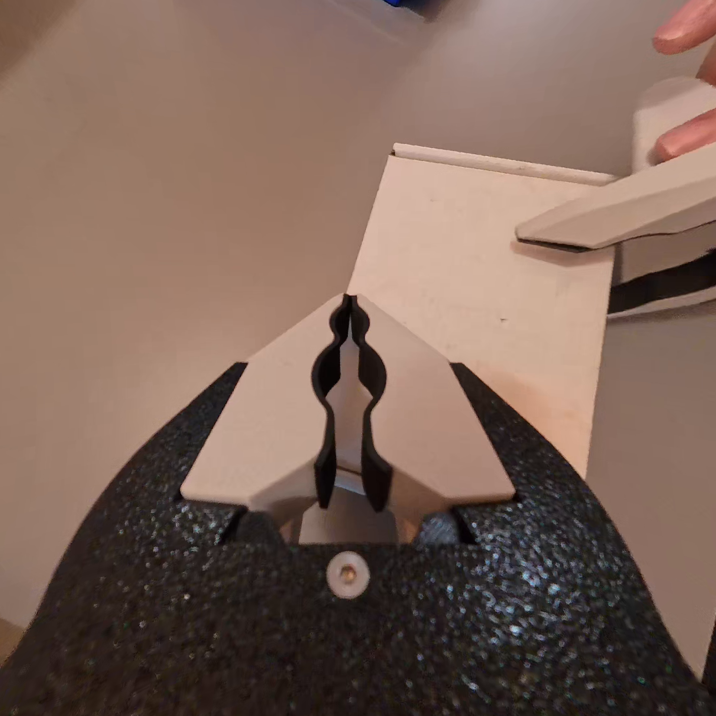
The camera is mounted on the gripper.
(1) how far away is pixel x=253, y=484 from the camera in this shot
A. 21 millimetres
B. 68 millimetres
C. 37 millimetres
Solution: B
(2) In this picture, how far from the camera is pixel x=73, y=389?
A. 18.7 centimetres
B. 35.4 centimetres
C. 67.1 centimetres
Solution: A
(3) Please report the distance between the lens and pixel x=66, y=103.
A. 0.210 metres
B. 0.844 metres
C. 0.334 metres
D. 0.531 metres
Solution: A
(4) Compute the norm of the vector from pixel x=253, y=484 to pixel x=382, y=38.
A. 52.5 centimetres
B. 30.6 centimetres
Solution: B
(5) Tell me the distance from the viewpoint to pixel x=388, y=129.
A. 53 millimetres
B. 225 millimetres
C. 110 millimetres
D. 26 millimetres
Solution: B
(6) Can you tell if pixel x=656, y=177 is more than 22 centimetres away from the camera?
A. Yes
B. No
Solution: B
